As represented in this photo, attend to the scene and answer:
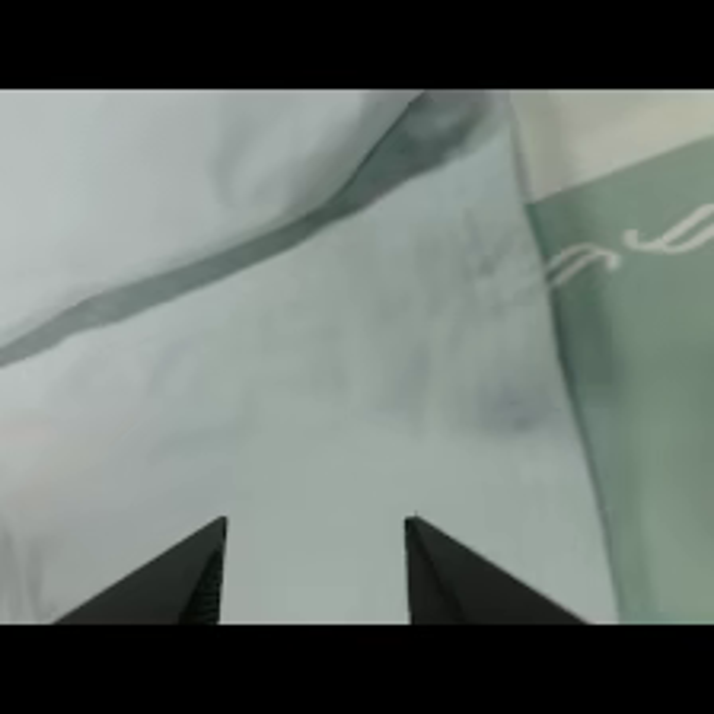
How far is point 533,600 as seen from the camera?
142 mm

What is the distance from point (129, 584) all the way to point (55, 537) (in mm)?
286

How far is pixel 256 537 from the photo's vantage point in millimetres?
307

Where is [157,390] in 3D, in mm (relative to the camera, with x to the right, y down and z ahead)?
(-68, -3, 329)

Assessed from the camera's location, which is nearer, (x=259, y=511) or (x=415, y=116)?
(x=415, y=116)

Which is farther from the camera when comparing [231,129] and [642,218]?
[231,129]

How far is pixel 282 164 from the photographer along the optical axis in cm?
25.6

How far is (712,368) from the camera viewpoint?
0.596ft

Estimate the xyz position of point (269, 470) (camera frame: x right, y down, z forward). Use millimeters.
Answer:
(-16, 30, 293)

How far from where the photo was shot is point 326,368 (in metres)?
0.263

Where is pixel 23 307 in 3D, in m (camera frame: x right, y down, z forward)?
(-0.149, -0.047, 0.382)

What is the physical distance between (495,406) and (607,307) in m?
0.045

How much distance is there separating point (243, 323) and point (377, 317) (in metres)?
0.064

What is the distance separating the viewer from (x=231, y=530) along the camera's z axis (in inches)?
12.46

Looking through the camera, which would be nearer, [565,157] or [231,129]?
[565,157]

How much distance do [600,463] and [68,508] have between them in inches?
11.37

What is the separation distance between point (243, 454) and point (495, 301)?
13.0 cm

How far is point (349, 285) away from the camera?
248 mm

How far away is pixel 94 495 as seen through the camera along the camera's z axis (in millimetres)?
379

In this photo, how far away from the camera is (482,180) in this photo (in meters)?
0.210

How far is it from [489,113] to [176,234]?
5.52 inches
